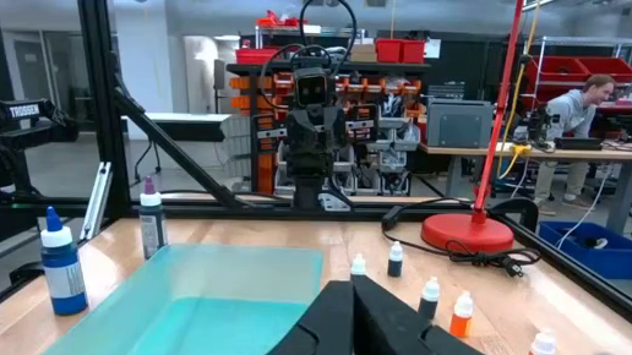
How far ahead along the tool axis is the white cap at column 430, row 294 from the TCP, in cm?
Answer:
Around 28.2 centimetres to go.
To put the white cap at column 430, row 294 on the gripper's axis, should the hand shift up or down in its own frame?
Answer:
The gripper should go down.
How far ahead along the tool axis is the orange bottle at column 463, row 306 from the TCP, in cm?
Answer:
Around 25.3 centimetres to go.
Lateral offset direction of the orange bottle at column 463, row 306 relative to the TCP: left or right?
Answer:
Right.
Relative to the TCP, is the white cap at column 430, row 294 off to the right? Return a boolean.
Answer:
true
